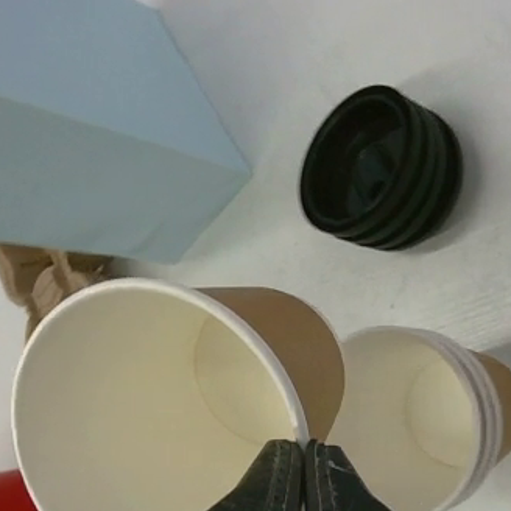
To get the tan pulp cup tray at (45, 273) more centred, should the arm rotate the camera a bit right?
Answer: No
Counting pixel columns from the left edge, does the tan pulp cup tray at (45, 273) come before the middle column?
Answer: Yes
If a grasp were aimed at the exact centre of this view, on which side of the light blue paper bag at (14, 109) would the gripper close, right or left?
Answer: Right
